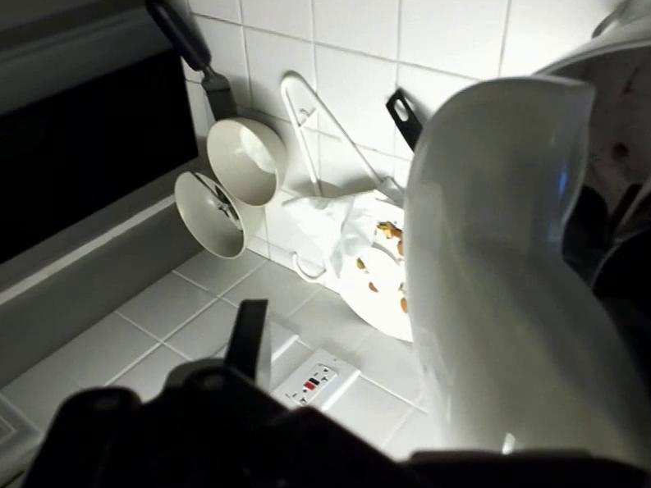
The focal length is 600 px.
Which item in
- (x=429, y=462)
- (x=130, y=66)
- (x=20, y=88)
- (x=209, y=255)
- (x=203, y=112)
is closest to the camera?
(x=429, y=462)

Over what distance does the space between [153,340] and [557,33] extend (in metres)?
0.620

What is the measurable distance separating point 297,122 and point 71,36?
4.511ft

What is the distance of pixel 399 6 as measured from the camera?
0.602 m

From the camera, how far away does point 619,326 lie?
0.147 metres

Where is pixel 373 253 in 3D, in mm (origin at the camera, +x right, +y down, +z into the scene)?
(61, 12, 770)

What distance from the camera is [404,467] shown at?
8.6 centimetres

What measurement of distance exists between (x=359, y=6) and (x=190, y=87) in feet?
1.085

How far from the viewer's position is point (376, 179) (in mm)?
737

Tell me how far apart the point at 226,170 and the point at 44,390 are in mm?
373

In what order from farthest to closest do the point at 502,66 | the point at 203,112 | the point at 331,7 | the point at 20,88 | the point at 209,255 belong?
the point at 20,88 > the point at 209,255 > the point at 203,112 > the point at 331,7 > the point at 502,66

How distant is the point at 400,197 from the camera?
71.8cm

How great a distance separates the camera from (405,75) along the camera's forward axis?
63.8cm

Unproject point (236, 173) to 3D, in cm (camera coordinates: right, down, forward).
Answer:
(-12.4, -9.8, 83.2)

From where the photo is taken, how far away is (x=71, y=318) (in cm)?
87.8

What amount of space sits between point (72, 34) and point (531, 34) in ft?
5.532

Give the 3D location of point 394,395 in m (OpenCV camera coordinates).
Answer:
(0.086, 0.190, 0.755)

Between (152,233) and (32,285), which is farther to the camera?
(152,233)

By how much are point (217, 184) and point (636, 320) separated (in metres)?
0.755

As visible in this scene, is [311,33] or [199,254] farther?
[199,254]

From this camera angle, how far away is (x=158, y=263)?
966 millimetres

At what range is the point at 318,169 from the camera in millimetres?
791
